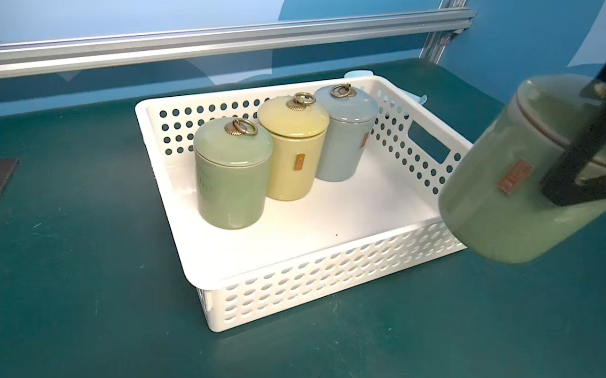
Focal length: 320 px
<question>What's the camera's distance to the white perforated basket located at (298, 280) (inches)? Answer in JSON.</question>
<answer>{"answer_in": 10.0}</answer>
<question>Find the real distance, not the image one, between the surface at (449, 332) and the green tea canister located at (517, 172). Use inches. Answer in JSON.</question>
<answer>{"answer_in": 6.5}</answer>
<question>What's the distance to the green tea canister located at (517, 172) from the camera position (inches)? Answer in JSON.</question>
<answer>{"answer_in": 8.0}</answer>
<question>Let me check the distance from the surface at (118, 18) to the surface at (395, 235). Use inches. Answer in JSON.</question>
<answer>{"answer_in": 18.9}</answer>
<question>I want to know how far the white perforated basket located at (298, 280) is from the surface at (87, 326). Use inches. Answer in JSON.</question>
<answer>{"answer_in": 7.1}</answer>
